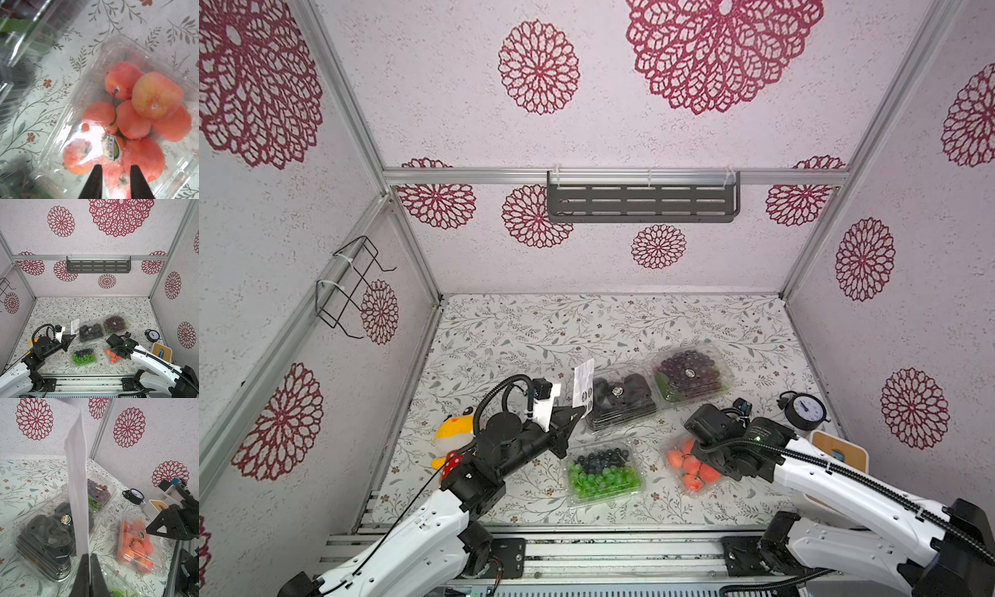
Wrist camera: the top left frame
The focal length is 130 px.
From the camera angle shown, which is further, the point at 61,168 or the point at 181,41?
the point at 61,168

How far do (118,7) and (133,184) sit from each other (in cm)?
19.3

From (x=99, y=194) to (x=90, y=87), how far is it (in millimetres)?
138

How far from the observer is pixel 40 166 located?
232 millimetres

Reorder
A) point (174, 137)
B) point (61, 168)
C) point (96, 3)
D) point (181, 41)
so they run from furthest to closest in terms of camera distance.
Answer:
1. point (61, 168)
2. point (96, 3)
3. point (181, 41)
4. point (174, 137)

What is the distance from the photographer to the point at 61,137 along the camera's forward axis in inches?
8.61

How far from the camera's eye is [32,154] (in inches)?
9.30

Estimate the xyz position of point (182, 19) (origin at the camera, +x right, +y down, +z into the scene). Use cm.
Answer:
(10.7, -9.5, 15.4)

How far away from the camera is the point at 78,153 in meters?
0.15

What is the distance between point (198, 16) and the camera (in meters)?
0.15

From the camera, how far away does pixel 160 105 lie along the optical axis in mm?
110

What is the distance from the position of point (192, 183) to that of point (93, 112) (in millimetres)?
163

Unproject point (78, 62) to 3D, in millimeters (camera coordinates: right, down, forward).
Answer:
(-30, -52, 201)

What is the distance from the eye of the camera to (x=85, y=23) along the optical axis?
19.3cm

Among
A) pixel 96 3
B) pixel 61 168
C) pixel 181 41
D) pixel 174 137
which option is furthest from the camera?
pixel 61 168

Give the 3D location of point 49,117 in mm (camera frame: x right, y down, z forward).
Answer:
(-78, 27, 222)

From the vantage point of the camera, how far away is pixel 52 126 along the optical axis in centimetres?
22.2

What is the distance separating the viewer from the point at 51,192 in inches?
8.73

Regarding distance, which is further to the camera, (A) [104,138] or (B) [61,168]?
(B) [61,168]

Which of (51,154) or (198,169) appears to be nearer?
(198,169)

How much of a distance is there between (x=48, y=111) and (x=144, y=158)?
0.16 metres

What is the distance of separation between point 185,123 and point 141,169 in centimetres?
6.3

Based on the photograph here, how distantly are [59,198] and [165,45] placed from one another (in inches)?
10.58
